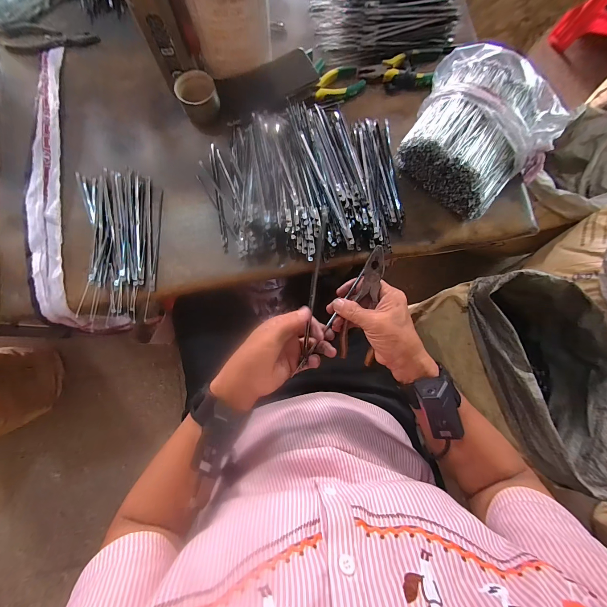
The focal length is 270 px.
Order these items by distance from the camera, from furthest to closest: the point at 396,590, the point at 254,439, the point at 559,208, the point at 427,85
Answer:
the point at 559,208 > the point at 427,85 > the point at 254,439 > the point at 396,590

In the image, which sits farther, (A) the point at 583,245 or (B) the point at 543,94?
(A) the point at 583,245

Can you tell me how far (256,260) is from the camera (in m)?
0.436

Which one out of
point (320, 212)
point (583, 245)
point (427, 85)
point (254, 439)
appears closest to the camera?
point (254, 439)

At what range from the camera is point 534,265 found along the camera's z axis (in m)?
0.751

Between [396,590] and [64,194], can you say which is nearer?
[396,590]

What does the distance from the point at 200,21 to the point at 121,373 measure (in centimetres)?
105.3

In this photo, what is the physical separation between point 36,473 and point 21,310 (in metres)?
0.894

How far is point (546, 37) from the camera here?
1.299 metres

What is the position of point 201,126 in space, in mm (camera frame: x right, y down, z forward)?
(-177, -309, 471)

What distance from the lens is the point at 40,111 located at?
468 mm

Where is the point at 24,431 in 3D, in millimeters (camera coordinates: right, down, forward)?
(-969, 443, 938)

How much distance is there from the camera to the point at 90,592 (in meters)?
0.218

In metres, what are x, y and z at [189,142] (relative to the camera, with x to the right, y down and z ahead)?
(-0.199, -0.279, 0.470)

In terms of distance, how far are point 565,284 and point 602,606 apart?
0.570 m

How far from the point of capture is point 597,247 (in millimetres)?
601

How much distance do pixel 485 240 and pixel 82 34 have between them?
80.2cm

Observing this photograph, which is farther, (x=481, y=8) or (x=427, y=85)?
(x=481, y=8)

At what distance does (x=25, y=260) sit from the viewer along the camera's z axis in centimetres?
42.3

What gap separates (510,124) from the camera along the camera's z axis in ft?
1.283

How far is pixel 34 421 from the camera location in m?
0.945

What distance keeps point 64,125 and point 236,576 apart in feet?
2.231

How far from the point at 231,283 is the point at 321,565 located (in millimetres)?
359
